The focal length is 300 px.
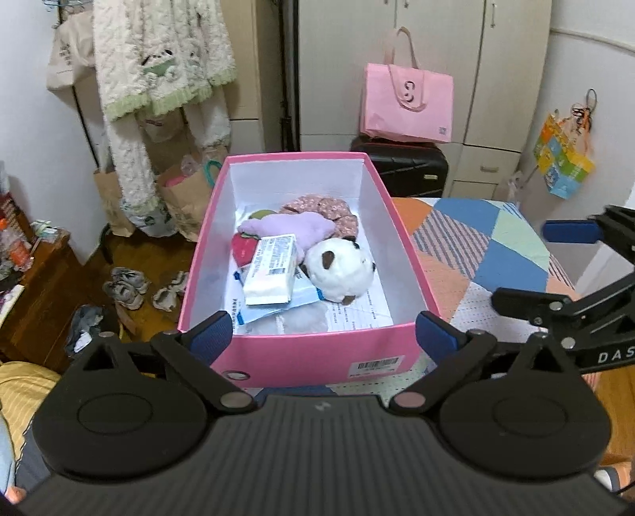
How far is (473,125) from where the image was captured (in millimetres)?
1043

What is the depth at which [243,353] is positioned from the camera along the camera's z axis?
211mm

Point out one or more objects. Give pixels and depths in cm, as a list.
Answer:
- pink box [302,357]: 22.1 cm
- white panda plush [341,274]: 30.8 cm
- purple plush [294,230]: 34.3 cm
- white wipes pack [272,274]: 26.4 cm

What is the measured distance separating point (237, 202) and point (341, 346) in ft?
1.01

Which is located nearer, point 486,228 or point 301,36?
point 486,228

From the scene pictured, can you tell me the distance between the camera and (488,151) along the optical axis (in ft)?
3.68

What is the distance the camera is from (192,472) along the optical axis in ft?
0.11

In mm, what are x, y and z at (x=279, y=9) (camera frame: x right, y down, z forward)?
(-177, -1001, 959)

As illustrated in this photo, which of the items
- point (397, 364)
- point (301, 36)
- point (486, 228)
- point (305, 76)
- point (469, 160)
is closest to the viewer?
point (397, 364)

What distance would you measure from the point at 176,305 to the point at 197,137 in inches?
26.77

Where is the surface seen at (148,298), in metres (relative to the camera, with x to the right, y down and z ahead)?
(-0.735, 0.227, 1.101)

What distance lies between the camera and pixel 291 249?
293 millimetres

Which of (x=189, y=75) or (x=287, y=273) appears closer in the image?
(x=287, y=273)

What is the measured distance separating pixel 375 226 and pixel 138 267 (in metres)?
1.27

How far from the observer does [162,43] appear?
0.59 metres

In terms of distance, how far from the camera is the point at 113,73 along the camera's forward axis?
1.672ft

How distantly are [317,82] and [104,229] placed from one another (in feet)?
3.92

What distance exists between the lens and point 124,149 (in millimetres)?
682
